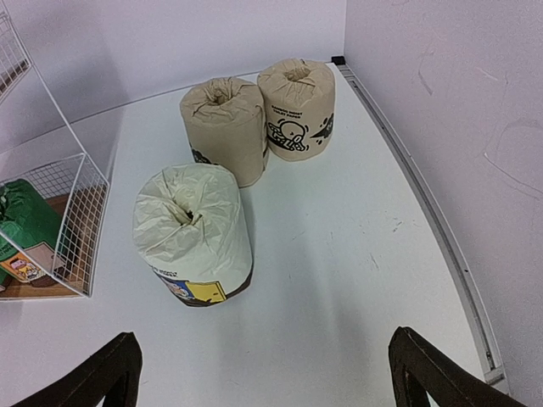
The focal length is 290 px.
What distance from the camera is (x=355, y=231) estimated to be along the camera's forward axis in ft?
1.15

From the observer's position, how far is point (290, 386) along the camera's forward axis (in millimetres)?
257

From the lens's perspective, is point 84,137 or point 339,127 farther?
point 84,137

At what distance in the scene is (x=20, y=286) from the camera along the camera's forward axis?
331 mm

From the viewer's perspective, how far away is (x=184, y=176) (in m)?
0.27

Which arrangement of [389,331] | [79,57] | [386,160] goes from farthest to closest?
[79,57] → [386,160] → [389,331]

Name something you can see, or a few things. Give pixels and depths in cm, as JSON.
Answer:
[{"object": "wall", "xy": [441, 127], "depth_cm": 33.4}]

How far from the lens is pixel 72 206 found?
399 mm

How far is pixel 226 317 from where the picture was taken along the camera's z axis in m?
0.31

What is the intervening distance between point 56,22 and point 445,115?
72.2 cm

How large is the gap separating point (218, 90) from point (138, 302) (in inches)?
11.25

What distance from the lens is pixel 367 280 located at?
1.028 ft

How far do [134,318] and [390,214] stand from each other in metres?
0.35

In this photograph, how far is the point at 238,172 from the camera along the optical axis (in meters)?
0.38

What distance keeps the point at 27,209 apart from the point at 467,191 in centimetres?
53.8

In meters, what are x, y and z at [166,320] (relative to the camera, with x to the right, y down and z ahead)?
(-0.115, 0.136, 0.309)

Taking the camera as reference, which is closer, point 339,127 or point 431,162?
point 431,162

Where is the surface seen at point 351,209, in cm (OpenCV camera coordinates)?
(11.2, 0.7, 36.9)
